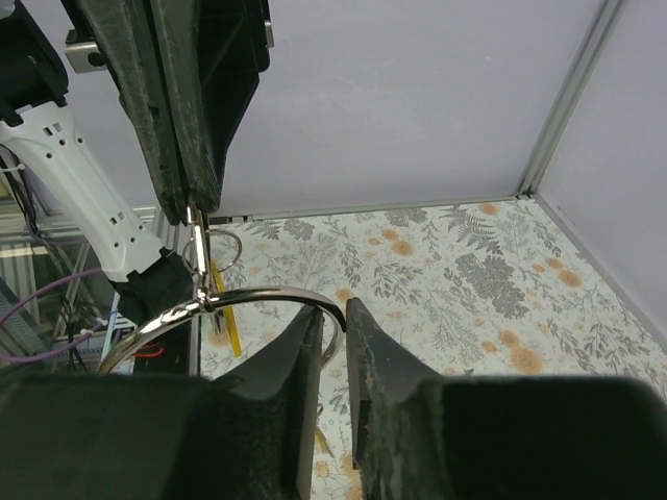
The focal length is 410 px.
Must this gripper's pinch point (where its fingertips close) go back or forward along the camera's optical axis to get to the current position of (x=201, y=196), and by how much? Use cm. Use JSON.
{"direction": "back", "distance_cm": 3.3}

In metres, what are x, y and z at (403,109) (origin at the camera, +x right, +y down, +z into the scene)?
(0.124, -0.270, 0.759)

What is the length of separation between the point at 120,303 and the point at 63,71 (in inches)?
10.42

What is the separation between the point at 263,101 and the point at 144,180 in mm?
269

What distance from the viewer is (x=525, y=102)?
0.797m

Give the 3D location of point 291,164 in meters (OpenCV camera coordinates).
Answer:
(-0.089, -0.176, 0.794)

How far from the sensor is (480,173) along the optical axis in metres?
0.904

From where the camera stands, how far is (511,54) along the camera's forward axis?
2.370 ft

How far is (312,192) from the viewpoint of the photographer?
2.787 feet

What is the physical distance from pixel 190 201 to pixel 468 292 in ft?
2.084

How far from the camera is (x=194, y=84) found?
11.2 cm

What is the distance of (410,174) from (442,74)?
211 mm

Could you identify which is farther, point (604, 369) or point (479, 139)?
point (479, 139)

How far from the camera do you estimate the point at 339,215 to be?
813mm

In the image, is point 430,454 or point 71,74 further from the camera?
point 71,74

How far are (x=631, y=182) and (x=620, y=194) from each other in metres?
0.028

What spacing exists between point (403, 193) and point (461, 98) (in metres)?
0.226

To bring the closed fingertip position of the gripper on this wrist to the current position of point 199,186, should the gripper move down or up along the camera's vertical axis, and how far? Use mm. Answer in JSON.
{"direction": "up", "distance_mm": 38}

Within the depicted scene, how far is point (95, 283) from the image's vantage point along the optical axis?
2.148ft

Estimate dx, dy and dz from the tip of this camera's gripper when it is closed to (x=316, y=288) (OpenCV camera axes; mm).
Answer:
(-34, 36, 525)

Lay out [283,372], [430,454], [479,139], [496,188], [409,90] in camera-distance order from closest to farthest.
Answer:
[430,454]
[283,372]
[409,90]
[479,139]
[496,188]

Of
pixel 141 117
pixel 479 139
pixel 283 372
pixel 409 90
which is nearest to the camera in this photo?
pixel 283 372

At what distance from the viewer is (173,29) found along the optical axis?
0.356ft

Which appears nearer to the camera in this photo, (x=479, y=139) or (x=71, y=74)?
(x=71, y=74)

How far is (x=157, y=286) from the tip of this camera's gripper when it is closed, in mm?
404

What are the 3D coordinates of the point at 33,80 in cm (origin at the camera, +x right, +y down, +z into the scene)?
(-28.4, -16.3, 37.7)

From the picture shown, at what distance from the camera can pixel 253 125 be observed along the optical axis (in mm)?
725
